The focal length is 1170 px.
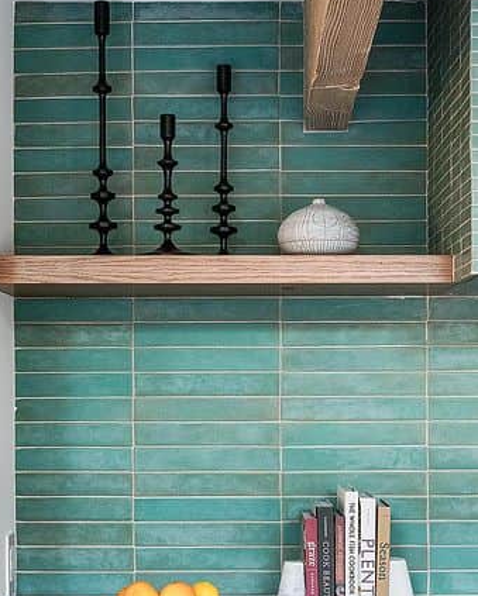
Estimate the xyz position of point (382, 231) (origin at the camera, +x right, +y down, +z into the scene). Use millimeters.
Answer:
(352, -162, 2874)

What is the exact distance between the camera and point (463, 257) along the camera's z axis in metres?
2.45

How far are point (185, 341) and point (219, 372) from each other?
4.4 inches

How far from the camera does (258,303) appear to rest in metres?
2.85

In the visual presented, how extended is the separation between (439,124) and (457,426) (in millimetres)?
719

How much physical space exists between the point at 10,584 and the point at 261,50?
55.8 inches

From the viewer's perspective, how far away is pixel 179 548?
9.17 ft

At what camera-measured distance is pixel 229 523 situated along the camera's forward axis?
2.80 metres

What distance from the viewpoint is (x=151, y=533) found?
9.18 feet

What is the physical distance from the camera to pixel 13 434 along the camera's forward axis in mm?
2797

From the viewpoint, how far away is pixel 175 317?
2843mm

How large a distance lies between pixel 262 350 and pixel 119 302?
369 millimetres

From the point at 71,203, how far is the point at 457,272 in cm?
97

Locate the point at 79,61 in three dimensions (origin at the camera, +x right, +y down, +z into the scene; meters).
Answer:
(-0.39, -0.58, 2.88)

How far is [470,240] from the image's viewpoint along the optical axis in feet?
7.82

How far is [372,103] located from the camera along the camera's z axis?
289 centimetres

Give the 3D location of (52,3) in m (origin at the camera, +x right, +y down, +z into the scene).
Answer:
(-0.46, -0.72, 2.89)

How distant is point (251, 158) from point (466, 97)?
625 millimetres
